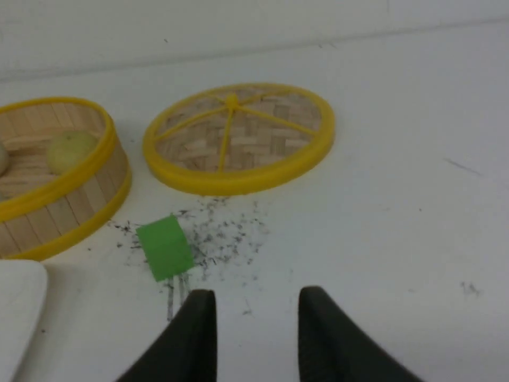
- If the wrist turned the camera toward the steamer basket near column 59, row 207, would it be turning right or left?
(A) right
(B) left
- (B) left
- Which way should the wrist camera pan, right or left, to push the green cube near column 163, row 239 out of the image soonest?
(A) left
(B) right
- (B) right
